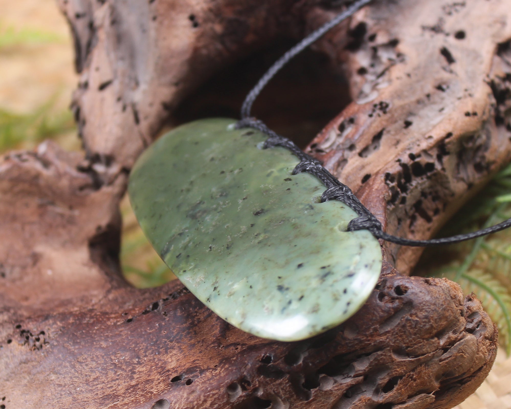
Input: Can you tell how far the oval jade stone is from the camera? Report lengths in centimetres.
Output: Looks like 14.7 centimeters.
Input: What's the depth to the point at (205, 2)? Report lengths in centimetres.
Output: Maybe 20.0 centimeters.
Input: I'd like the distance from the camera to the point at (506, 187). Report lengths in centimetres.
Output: 20.3 centimeters, roughly.
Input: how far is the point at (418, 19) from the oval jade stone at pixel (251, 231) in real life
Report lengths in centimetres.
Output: Approximately 8.4 centimeters.
